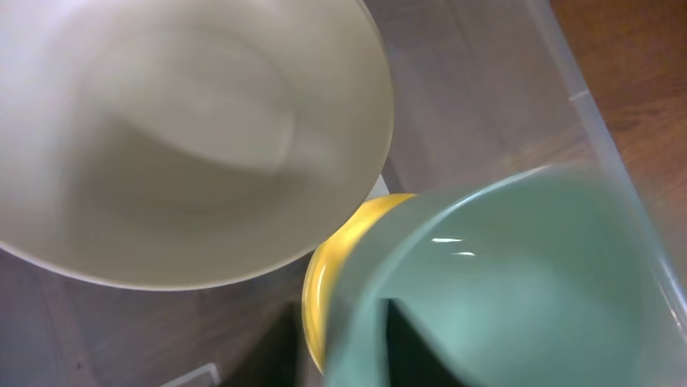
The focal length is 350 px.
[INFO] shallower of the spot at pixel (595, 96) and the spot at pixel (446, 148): the spot at pixel (446, 148)
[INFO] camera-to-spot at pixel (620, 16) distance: 14 inches
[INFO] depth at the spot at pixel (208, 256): 6 inches
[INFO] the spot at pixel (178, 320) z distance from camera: 8 inches
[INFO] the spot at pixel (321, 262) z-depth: 7 inches
